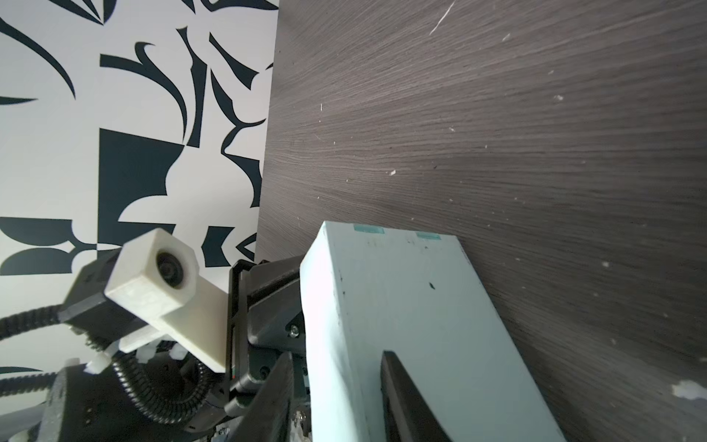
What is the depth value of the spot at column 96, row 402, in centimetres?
14.6 cm
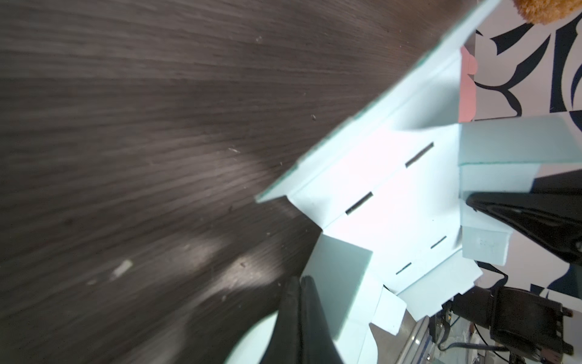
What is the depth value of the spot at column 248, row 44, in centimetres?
10.4 cm
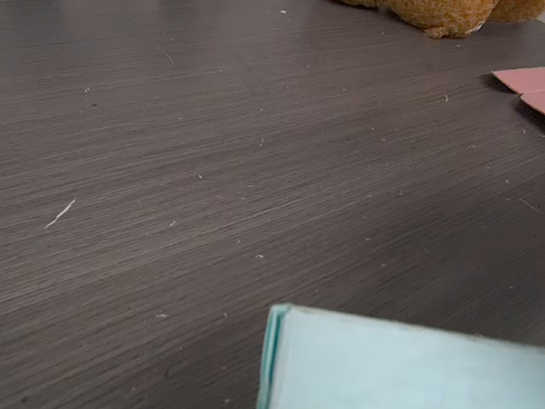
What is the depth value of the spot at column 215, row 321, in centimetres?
19.3 cm
